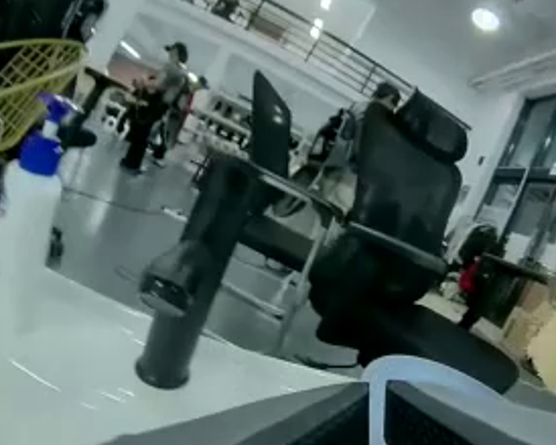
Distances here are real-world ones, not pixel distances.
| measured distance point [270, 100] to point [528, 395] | 2.48 metres |
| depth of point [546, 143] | 3.72 metres |
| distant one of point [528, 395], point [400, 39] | point [400, 39] |
